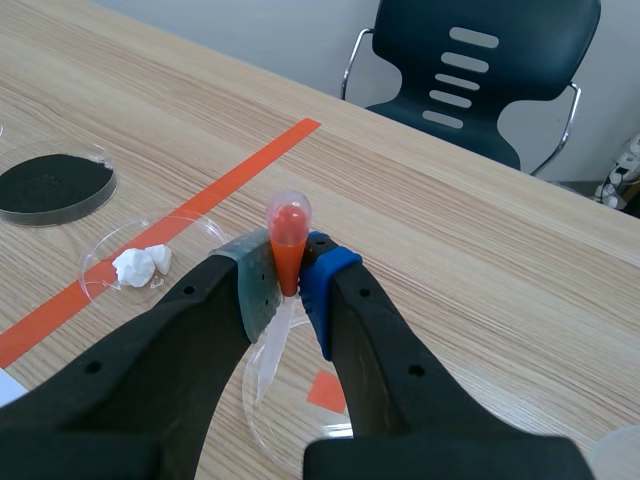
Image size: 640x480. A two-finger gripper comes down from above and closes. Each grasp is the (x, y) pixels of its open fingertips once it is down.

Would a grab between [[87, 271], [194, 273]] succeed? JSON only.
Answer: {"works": true}

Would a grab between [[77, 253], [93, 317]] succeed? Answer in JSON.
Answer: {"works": false, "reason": "misses"}

